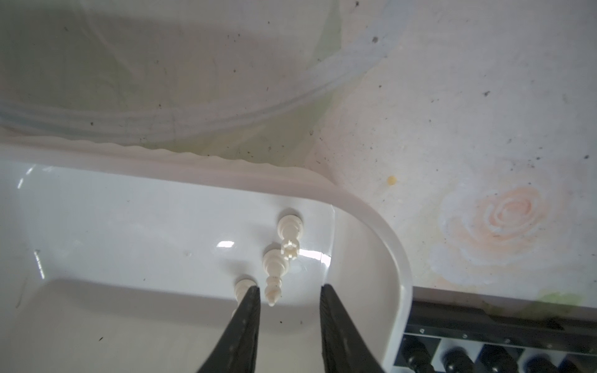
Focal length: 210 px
Need to know the nearer one: the point at (49, 280) or the point at (115, 63). Reply in plain English.

Pretty sure it's the point at (115, 63).

How far off is the point at (49, 280) from the point at (98, 322) in centimeters? A rough figure will do. Reply in plain English.

~5 centimetres

Of the two, the point at (390, 357) and the point at (94, 306), which one is farther back? Reply in plain English.

The point at (94, 306) is more distant.

What's the camera depth reading for the point at (98, 322) in centimeters? A rough figure will do. Reply in plain English.

About 17 centimetres.

Depth estimate for the point at (507, 301), please. (Unit: centimeters) A rough figure will do. Reply in plain English.

That's 16 centimetres.

I want to know how far the point at (217, 85) is from the camera. (Unit: centimeters) A rough figure will do. Reply in plain English.

Maybe 12 centimetres.

Give an estimate of the distance between the point at (217, 85) and the point at (390, 357). (Unit: centimeters) A rough figure will do. Reply in plain English.

I'd say 16 centimetres.

Could you work out the distance between the point at (507, 301) and the point at (94, 306) in centimeters? A rough figure will do. Reply in plain English.

Around 33 centimetres, point to point.

